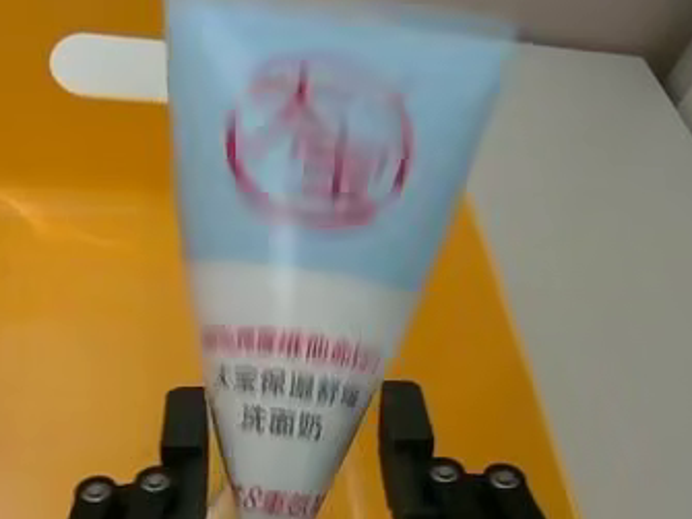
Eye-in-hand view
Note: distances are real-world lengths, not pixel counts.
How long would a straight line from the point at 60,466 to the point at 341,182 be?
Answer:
20.6 centimeters
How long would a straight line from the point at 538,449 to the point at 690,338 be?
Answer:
25.1 centimeters
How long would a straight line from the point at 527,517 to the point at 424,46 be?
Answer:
8.9 centimeters
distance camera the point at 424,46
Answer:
15.7 centimeters
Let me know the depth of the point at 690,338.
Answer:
45.4 centimeters
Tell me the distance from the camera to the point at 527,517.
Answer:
14.7 centimeters
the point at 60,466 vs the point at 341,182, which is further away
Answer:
the point at 60,466
